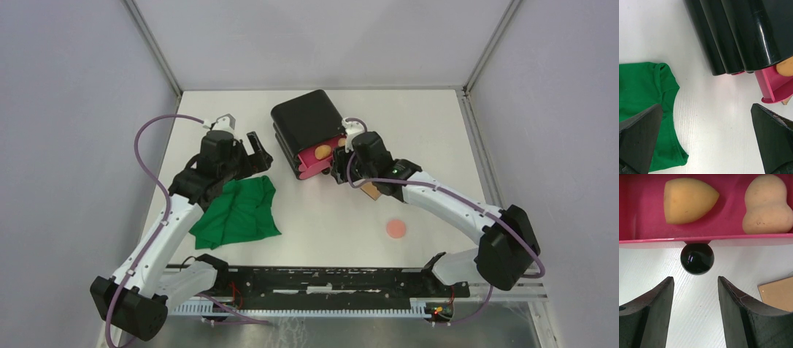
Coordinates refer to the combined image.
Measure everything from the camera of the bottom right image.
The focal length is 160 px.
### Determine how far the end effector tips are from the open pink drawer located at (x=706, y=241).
Around 0.040 m.

